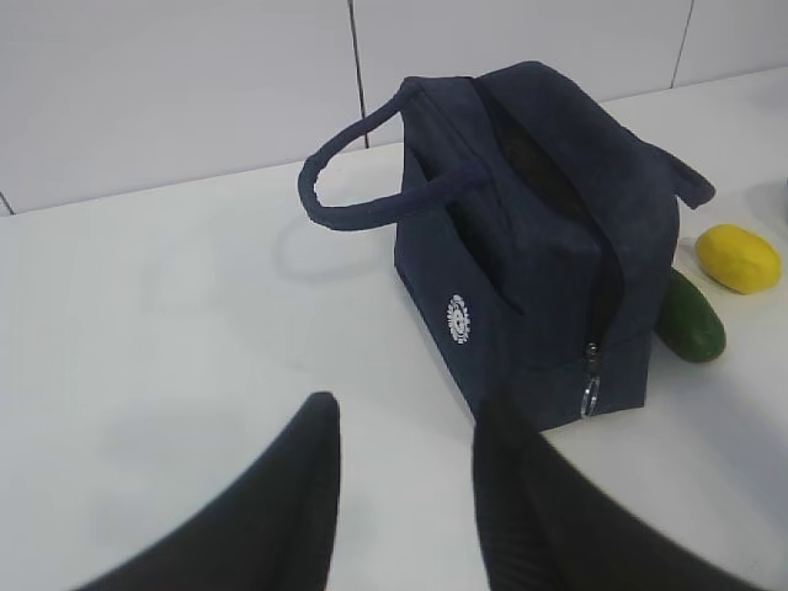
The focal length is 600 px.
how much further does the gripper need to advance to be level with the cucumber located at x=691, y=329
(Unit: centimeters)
32.2 cm

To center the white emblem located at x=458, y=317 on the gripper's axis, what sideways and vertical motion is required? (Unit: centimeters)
4.1 cm right, 10.5 cm down

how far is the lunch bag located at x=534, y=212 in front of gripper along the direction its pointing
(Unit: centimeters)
23.3 cm

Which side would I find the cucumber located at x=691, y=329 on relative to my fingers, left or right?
right

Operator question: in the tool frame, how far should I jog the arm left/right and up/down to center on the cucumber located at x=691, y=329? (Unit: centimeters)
22.2 cm right, 13.0 cm down

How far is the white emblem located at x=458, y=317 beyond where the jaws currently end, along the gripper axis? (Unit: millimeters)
290 mm

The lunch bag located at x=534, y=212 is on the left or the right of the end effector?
right

